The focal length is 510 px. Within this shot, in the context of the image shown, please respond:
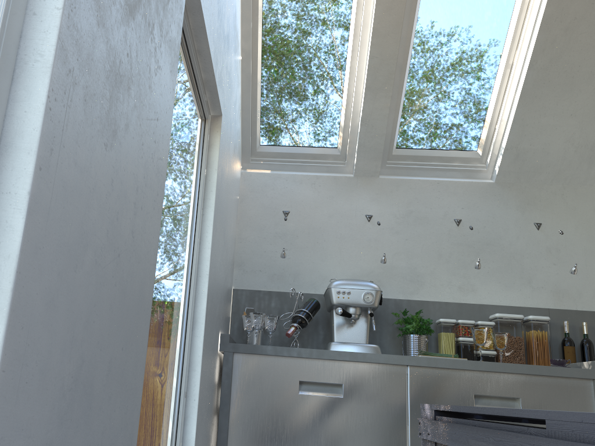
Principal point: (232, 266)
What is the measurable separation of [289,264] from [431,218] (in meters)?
1.05

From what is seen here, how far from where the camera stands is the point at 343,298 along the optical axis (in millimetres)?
3071

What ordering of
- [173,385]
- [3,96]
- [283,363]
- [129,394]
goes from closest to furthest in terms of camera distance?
[3,96]
[129,394]
[173,385]
[283,363]

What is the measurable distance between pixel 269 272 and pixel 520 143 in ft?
6.25

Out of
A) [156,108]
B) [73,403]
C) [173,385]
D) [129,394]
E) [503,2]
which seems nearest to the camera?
[73,403]

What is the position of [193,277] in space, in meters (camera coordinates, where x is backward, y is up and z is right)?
(-2.31, -0.05, -0.19)

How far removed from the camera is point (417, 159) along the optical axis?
369cm

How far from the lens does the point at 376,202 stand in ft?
11.8

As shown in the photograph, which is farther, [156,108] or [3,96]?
[156,108]

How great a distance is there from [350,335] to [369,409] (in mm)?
540

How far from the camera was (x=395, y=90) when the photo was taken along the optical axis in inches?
134

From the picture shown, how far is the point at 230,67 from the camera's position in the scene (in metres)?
2.82

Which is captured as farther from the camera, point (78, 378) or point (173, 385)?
point (173, 385)

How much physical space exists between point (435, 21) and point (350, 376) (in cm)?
230

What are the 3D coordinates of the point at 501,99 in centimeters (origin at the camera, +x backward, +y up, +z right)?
(-341, 112, 180)

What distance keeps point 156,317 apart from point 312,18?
2525mm

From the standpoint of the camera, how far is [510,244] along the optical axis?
3461mm

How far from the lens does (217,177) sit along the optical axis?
249cm

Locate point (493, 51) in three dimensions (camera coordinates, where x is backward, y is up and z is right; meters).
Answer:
(-3.29, 1.39, 1.69)

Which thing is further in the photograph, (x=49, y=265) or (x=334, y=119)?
(x=334, y=119)

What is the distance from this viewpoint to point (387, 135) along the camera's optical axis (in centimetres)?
356

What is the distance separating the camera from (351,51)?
335cm

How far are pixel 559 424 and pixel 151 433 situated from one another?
127cm
